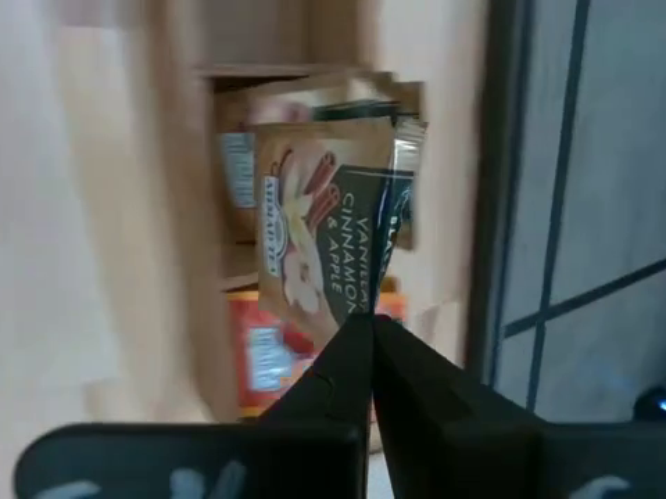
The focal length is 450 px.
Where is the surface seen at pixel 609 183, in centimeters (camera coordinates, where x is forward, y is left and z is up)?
(199.2, -121.9, 29.0)

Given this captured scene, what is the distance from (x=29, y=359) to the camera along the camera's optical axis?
18.8 cm

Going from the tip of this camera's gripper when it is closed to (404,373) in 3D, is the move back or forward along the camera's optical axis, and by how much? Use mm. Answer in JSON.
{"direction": "back", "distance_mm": 34}

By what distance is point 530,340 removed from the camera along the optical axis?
2015mm

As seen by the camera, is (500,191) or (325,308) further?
(500,191)

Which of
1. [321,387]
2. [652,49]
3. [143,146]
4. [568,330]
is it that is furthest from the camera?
[568,330]

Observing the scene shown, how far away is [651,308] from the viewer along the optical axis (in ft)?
8.49

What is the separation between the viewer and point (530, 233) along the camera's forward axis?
179.7 cm

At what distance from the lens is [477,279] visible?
0.32 meters

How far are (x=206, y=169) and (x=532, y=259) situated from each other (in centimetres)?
189.9

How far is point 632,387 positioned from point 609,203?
143.8cm

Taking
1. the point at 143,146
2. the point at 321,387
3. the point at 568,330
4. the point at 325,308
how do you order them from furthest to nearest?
the point at 568,330 > the point at 143,146 > the point at 325,308 > the point at 321,387

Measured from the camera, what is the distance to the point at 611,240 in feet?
7.01

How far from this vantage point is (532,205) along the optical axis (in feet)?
5.75

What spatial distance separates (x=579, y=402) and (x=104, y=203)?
284.3cm

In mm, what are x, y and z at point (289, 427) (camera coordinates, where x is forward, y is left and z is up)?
(36, 3, -14)

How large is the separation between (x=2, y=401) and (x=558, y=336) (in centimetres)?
232.1

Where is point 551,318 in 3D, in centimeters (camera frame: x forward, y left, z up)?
(205.6, -99.4, -31.3)

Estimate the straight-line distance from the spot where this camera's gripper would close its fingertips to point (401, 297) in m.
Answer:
0.08

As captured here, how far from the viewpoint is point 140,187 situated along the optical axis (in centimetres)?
19.2

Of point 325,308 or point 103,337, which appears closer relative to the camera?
point 325,308

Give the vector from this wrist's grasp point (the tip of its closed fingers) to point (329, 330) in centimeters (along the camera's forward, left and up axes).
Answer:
(1.3, 1.0, -0.3)

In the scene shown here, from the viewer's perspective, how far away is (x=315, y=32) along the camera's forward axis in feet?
0.65

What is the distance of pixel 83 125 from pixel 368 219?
0.436ft

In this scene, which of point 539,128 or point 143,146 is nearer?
point 143,146

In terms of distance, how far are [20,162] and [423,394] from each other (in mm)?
174

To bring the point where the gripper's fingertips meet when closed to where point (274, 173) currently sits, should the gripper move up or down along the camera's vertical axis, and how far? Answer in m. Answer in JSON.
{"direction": "up", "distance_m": 0.041}
